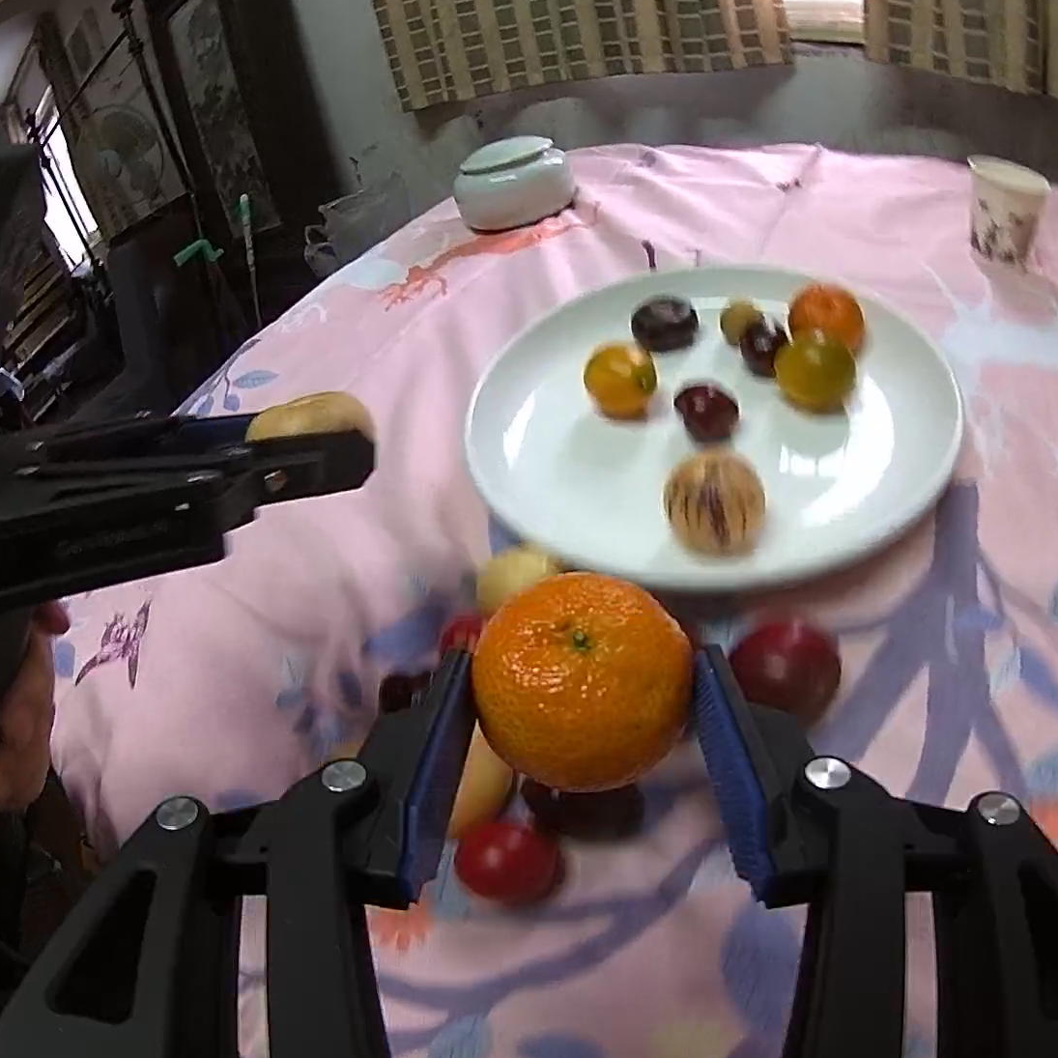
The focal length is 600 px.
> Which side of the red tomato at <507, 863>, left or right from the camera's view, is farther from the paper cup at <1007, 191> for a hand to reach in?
Left.
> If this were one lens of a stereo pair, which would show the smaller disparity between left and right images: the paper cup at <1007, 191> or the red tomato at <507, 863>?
The paper cup.
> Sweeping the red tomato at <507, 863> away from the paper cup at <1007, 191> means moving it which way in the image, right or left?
Left.
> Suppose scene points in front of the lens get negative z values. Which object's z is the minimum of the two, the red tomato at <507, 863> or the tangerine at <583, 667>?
The red tomato.
